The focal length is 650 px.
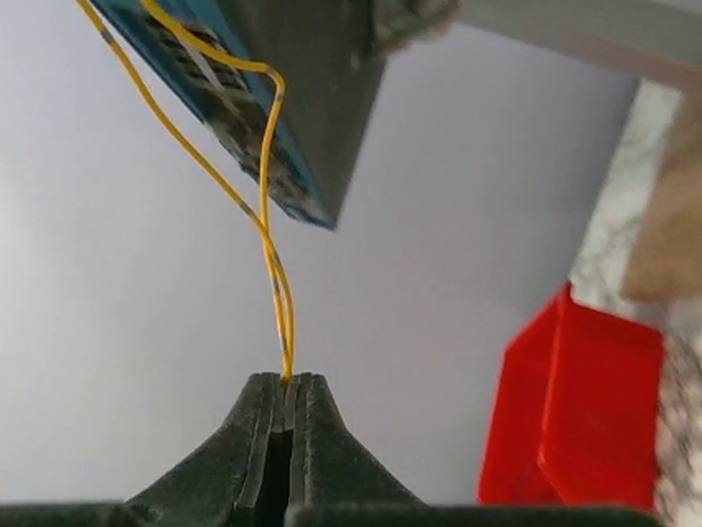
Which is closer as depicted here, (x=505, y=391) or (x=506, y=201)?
(x=505, y=391)

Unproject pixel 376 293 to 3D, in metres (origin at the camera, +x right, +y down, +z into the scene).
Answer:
(0.030, 0.037, 0.782)

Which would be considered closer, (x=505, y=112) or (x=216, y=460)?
(x=216, y=460)

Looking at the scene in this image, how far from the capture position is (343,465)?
0.088 metres

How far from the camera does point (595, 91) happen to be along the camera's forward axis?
30.85 inches

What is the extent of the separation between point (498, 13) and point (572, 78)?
1.488 feet

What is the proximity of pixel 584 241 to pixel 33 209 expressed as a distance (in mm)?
646

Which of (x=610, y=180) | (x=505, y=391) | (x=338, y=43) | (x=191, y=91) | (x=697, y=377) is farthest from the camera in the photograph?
(x=610, y=180)

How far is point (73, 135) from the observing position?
2.556 ft

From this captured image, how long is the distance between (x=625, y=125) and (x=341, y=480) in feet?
2.386

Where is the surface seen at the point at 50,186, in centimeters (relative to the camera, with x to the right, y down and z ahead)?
(-36.8, -9.4, 77.8)

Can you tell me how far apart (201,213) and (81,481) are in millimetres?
367

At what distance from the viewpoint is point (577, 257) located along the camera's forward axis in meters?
0.780

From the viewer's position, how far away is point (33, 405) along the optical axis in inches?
30.48

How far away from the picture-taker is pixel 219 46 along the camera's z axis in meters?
0.189

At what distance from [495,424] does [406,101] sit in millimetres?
418

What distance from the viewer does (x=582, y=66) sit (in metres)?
0.785

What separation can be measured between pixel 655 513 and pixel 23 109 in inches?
30.75

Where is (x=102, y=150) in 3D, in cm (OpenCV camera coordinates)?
(-30.1, -13.7, 77.8)

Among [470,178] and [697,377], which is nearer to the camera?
[697,377]

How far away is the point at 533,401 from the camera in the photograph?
0.537m

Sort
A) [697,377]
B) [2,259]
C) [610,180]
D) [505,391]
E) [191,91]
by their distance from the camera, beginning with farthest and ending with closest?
[2,259]
[610,180]
[505,391]
[697,377]
[191,91]

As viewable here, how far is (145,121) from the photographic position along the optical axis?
778 millimetres
